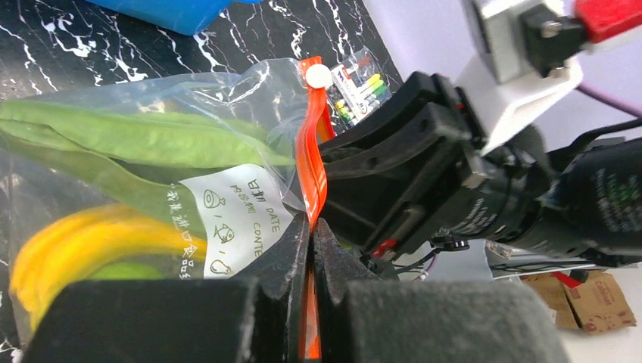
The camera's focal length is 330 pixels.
Need depth of the spot at pixel (519, 176) from the camera. Reply in plain English.
=> The camera is separated from the spot at pixel (519, 176) by 7.0 inches.
How far away from the viewer does the spot at pixel (594, 32) sit? Reply in plain English.
=> The spot at pixel (594, 32) appears at a camera distance of 4.5 inches.
Along the viewing direction, how far away is the spot at pixel (331, 223)? Reply in plain English.
=> The spot at pixel (331, 223) appears at a camera distance of 8.0 inches.
Pick the farther one: the spot at pixel (572, 328) or the spot at pixel (492, 172). Reply in plain English.
=> Comparing how far the spot at pixel (572, 328) and the spot at pixel (492, 172) are from the camera, the farther is the spot at pixel (572, 328).
Which one is more distant from the lens: the spot at pixel (621, 177) or the spot at pixel (596, 258)? Reply in plain English.
=> Measured from the camera, the farther of the spot at pixel (621, 177) and the spot at pixel (596, 258) is the spot at pixel (596, 258).
What distance is there between the spot at pixel (596, 258) and the spot at pixel (621, 177)? Reply in plain English.
=> The spot at pixel (596, 258) and the spot at pixel (621, 177) sit about 3.7 inches from each other.
